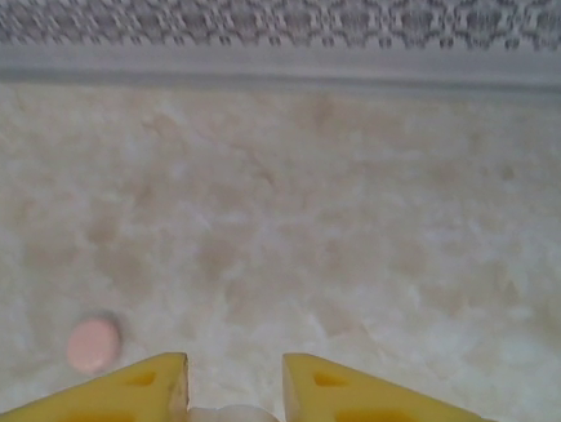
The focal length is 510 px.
Say which is more distant from the camera: the point at <58, 231> or the point at <515, 222>.
The point at <58, 231>
From the point at <316, 258>, how far is the point at <58, 231>?
Around 279 millimetres
The point at <316, 258> is how far from the camera?
Around 467 millimetres
How far would I have to move to get from the point at <506, 325> to the point at <538, 4> in a straight line?
Around 281 millimetres
Tell me how far it is between the point at <497, 62> and the point at <368, 79>.
Around 129 millimetres
Identify the one closer to the camera: the point at <368, 79> or the point at <506, 325>.
The point at <506, 325>
Give me the depth of the point at <497, 62>.
Around 523 millimetres
Find the depth of the point at <538, 4>.
Around 459 millimetres
